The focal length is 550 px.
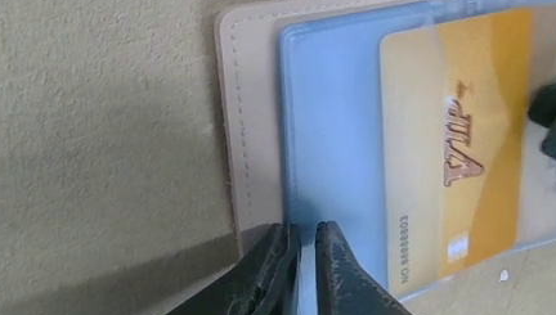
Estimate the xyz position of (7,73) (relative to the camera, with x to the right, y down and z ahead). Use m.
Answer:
(-0.052, -0.016, 0.112)

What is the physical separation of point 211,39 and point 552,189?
0.460ft

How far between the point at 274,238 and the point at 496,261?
12.0 cm

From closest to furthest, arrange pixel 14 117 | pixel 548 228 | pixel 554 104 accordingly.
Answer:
pixel 14 117
pixel 554 104
pixel 548 228

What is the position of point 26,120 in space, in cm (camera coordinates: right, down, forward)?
(-5.0, -0.8, 11.7)

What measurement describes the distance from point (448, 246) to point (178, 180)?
3.73 inches

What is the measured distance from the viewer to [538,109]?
17.1cm

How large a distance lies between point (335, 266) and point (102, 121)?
2.32 inches

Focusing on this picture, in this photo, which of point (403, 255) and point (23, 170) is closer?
point (23, 170)

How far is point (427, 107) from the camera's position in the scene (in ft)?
0.516

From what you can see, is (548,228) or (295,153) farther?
(548,228)

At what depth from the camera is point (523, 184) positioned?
0.611 feet

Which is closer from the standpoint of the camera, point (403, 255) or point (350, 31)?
point (350, 31)

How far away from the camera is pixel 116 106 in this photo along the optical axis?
0.124 metres

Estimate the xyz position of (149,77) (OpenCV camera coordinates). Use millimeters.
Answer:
(-28, -18, 125)

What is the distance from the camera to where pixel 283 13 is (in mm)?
134

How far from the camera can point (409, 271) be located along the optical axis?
176 mm

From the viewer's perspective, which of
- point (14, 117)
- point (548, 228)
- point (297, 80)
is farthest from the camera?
point (548, 228)

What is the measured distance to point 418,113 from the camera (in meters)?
0.157

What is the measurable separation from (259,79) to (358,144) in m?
0.035

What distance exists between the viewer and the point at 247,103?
0.450ft

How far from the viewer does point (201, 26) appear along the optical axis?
0.127m

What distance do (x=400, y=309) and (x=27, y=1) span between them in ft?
0.292
